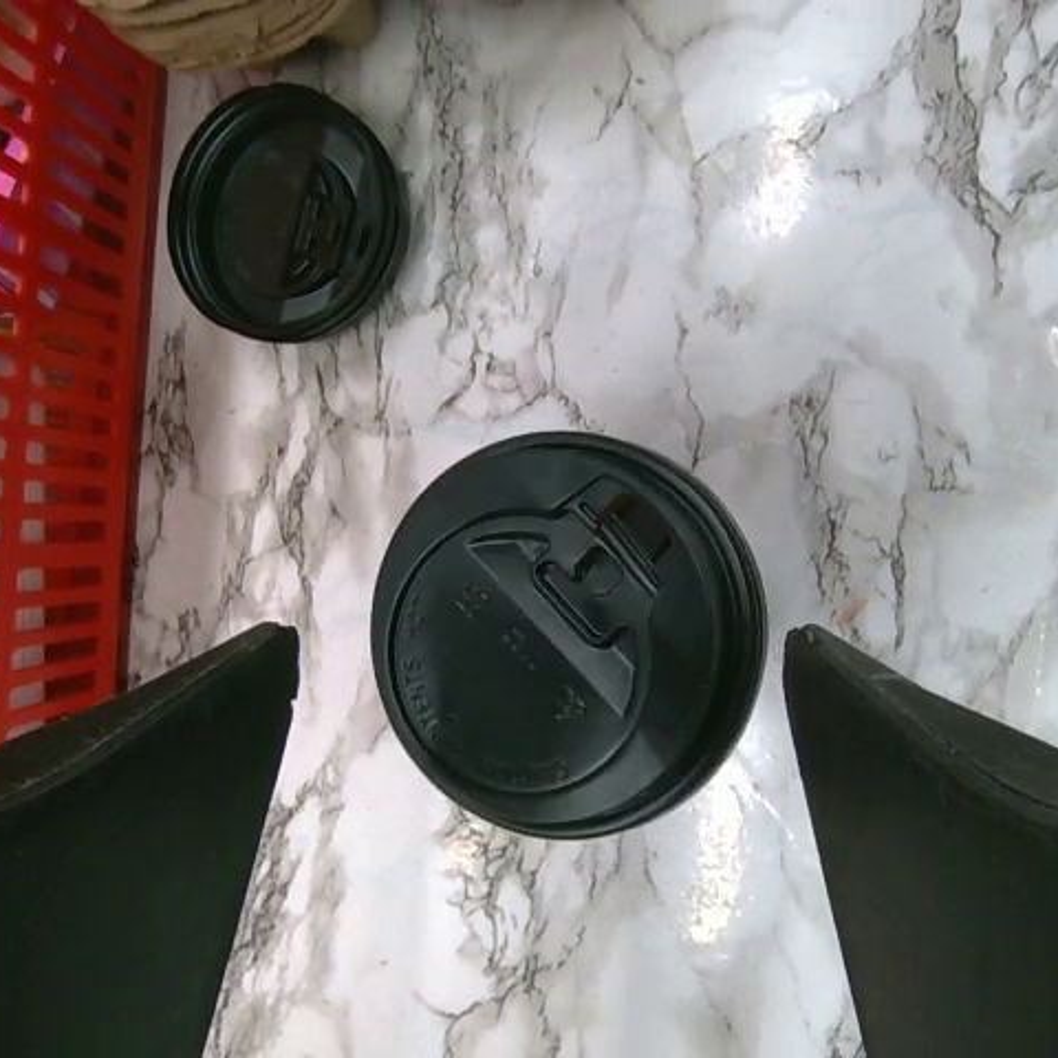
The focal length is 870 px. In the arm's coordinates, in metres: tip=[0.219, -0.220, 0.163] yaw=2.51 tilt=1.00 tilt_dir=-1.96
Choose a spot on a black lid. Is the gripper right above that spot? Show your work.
Black lid: pixel (571, 596)
Spot straight below the gripper: (596, 642)
Error right in the image ≈ -0.006 m
Error up in the image ≈ 0.009 m
Image right, in the arm's axes = (cos(yaw), sin(yaw)) = (cos(2.51), sin(2.51)) = (-0.807, 0.590)
Image up, in the arm's axes = (-sin(yaw), cos(yaw)) = (-0.590, -0.807)
Move = error right * image right + error up * image up = -0.006 * (-0.807, 0.590) + 0.009 * (-0.590, -0.807) = (0.000, -0.011) m
Goal = tip + move = (0.219, -0.220) + (0.000, -0.011) = (0.219, -0.231) m
Length of the move = sqrt(0.000^2 + (-0.011)^2) = 0.011 m
Lined up (within 0.02 m)? 0.011 < 0.02, so yes
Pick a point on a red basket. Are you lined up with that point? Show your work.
Red basket: pixel (12, 122)
Spot straight below the gripper: (596, 642)
Error right in the image ≈ -0.225 m
Error up in the image ≈ 0.177 m
Image right, in the arm's axes = (cos(yaw), sin(yaw)) = (cos(2.51), sin(2.51)) = (-0.807, 0.590)
Image up, in the arm's axes = (-sin(yaw), cos(yaw)) = (-0.590, -0.807)
Move = error right * image right + error up * image up = -0.225 * (-0.807, 0.590) + 0.177 * (-0.590, -0.807) = (0.077, -0.276) m
Goal = tip + move = (0.219, -0.220) + (0.077, -0.276) = (0.296, -0.496) m
Length of the move = sqrt(0.077^2 + (-0.276)^2) = 0.287 m
Lined up (within 0.02 m)? 0.287 >= 0.02, so no
